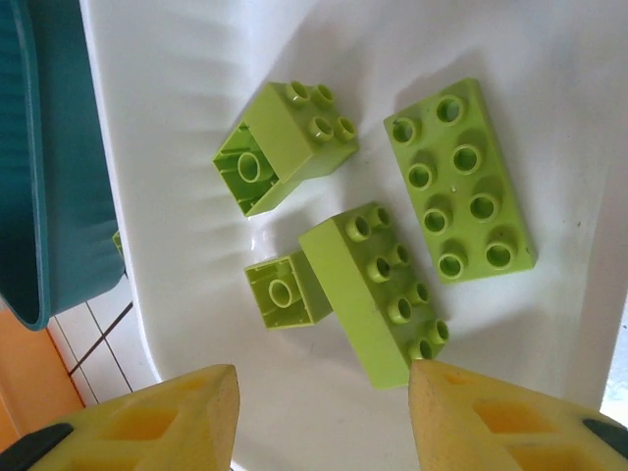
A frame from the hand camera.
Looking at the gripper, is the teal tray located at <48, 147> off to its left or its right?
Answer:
left
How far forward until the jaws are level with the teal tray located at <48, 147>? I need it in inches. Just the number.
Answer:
5.2
